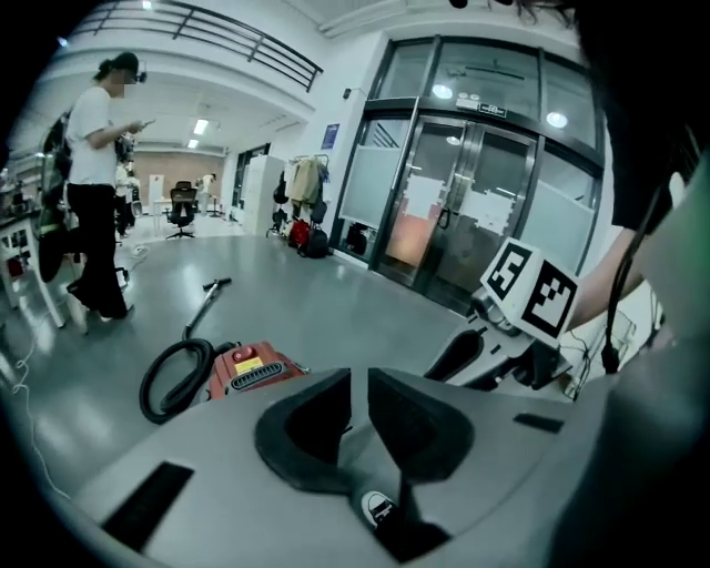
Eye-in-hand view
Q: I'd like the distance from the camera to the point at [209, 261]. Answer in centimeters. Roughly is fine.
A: Looks like 152 centimeters.
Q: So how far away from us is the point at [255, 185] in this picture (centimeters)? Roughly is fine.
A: I'd estimate 293 centimeters.
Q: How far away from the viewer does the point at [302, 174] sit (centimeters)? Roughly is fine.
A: The point at [302, 174] sits about 215 centimeters away.
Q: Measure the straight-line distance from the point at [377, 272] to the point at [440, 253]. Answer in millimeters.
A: Best guess: 1019 millimeters.
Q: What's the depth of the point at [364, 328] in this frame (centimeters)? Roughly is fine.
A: I'd estimate 130 centimeters.
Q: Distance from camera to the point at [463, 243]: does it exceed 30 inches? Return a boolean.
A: True
